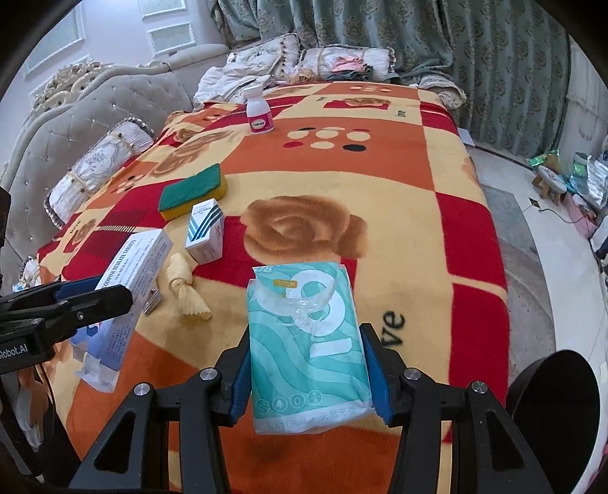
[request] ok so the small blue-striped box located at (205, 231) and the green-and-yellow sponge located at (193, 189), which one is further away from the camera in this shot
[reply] The green-and-yellow sponge.
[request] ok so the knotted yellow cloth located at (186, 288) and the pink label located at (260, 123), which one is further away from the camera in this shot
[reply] The pink label.
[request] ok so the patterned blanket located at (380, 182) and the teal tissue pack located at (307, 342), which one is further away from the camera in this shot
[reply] The patterned blanket.
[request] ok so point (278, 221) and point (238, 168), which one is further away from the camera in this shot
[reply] Point (238, 168).
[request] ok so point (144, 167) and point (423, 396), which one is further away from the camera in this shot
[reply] Point (144, 167).
